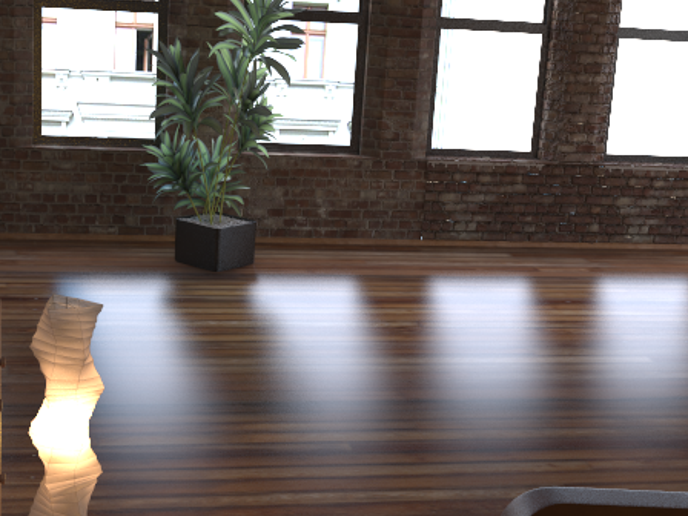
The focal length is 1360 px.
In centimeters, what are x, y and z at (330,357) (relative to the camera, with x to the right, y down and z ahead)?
(-7, 56, 768)

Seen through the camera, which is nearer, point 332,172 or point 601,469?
point 601,469

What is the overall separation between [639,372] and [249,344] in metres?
2.24

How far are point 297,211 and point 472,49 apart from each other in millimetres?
1839

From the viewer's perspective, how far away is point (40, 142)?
32.7ft

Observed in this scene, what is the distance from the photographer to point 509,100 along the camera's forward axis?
10672mm

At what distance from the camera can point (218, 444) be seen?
6.28 m

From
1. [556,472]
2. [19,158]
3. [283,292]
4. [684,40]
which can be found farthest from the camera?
[684,40]

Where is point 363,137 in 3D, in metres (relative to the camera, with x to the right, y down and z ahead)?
(0.15, -0.92, 10.41)

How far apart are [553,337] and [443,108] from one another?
2.81m

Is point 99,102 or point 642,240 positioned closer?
point 99,102

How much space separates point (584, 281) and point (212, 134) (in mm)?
2930

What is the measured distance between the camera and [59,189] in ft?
32.7

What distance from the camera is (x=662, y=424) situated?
6.94m

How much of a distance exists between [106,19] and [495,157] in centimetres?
317

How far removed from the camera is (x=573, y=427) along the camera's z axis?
6803 mm

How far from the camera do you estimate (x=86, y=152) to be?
9930 mm

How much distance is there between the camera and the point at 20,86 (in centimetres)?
974

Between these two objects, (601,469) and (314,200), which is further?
(314,200)

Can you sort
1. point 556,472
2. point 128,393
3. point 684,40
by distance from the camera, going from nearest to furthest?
point 556,472 → point 128,393 → point 684,40

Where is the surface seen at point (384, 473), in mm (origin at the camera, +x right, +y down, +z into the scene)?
(182, 965, 6062)

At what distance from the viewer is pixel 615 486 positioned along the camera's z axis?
610 cm

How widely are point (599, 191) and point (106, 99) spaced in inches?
154
